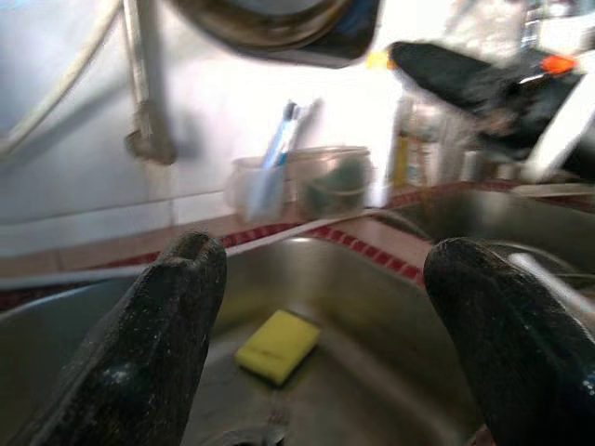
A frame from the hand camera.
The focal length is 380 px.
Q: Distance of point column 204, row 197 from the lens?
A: 49.8 cm.
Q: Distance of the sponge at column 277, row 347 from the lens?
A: 47.3 cm.
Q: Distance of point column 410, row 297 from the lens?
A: 40.6 cm.
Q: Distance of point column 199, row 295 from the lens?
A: 8.0 cm.
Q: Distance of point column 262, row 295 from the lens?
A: 49.8 cm.
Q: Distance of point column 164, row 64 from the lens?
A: 41.4 cm.
